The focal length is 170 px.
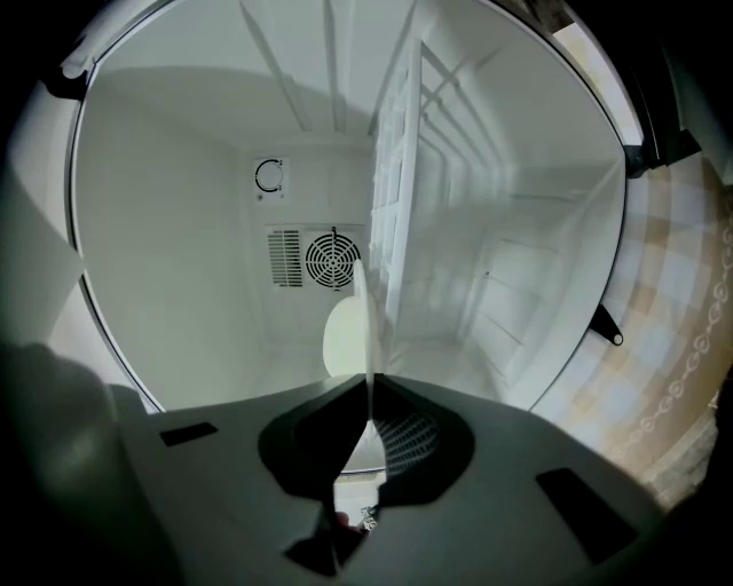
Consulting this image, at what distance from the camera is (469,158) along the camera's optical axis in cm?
19.1

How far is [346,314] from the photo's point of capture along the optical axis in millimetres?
149

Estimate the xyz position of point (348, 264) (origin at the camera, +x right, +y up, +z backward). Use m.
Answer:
(-0.028, 0.037, -0.246)

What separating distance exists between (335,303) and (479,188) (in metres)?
0.291

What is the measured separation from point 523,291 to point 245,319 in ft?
1.338

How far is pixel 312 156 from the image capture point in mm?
184

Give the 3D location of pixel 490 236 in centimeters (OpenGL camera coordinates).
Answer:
(19.7, 8.8, -23.9)

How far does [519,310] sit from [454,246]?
0.135 m

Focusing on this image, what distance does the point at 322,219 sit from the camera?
22.1 cm

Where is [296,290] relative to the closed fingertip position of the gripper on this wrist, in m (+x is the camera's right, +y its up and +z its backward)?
(-0.106, 0.054, -0.153)

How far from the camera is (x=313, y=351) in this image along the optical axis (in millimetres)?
301

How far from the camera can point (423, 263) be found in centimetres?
26.4

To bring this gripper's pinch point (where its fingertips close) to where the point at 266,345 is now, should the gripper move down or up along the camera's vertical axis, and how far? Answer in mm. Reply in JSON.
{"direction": "down", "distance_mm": 47}

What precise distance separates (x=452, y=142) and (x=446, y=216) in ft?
0.347

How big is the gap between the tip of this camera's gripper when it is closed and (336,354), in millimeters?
51

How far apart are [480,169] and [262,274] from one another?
367 mm

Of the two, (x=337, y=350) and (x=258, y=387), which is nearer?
(x=337, y=350)

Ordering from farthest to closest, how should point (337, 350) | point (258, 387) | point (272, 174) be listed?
point (258, 387) → point (272, 174) → point (337, 350)

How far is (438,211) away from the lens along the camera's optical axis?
230 mm

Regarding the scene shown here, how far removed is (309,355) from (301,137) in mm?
331

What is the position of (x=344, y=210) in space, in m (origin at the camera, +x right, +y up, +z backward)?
(-0.032, 0.108, -0.218)

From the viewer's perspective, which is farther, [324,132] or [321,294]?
[321,294]

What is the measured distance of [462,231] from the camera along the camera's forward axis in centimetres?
24.4

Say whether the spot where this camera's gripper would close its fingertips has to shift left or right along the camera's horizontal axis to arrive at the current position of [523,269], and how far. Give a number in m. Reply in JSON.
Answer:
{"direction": "right", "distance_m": 0.214}

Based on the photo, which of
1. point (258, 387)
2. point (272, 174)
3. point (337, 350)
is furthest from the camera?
point (258, 387)

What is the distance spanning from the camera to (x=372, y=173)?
0.198 metres

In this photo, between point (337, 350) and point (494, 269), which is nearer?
point (337, 350)
